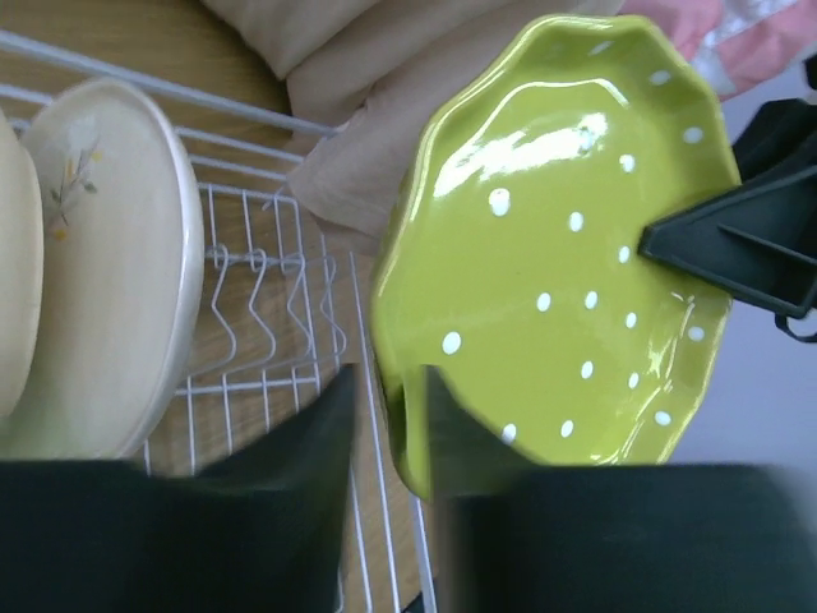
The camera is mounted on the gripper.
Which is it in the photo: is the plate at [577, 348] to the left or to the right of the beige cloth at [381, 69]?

right

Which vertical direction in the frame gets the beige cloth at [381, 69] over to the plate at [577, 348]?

down

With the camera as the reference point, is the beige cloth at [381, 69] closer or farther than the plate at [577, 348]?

farther

